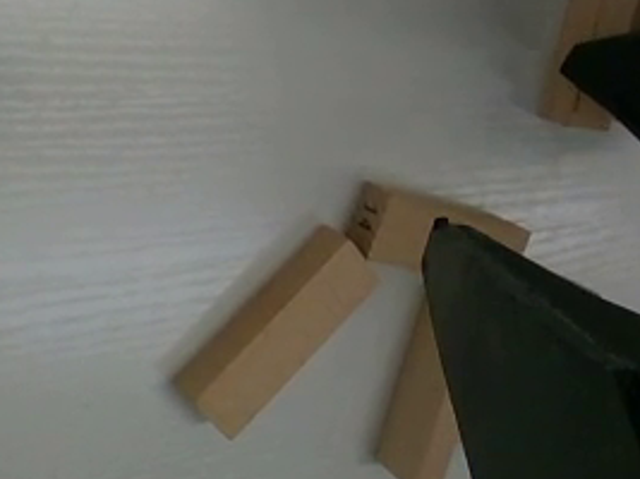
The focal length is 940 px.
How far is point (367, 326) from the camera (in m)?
0.346
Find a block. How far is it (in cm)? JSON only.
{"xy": [327, 281], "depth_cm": 31.3}
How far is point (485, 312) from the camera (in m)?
0.118
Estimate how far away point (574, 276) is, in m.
0.394
